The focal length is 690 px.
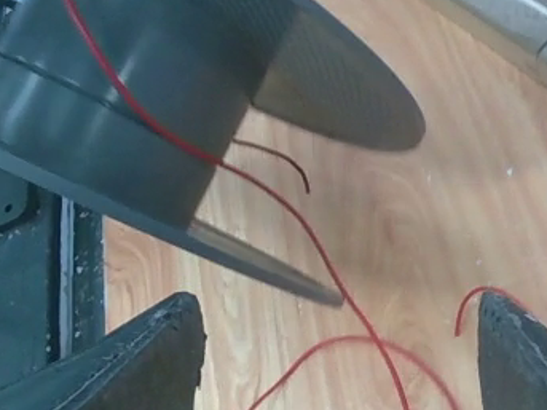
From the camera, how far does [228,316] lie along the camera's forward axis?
0.36 meters

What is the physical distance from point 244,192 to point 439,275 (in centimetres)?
12.7

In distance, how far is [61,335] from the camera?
1.350 ft

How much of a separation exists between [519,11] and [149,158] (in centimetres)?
20.8

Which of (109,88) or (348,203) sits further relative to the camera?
(348,203)

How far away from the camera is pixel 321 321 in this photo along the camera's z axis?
331 millimetres

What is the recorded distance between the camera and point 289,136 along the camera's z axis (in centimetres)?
39.1

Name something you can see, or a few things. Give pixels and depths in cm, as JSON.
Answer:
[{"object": "core", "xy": [110, 59], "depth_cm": 20.4}]

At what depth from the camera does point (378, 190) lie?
13.68 inches

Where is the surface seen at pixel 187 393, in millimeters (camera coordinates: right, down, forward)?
(-16, 37, 136)

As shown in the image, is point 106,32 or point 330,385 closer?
point 106,32

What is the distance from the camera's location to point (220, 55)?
215 millimetres

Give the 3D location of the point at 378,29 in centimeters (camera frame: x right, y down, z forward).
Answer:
(6.2, -10.1, 39.4)

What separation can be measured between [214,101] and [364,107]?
4.8 centimetres

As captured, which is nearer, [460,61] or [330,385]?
[330,385]

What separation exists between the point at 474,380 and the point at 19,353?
26.4 cm

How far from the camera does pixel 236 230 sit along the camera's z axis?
1.248 ft

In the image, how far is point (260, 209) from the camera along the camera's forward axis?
0.38 m
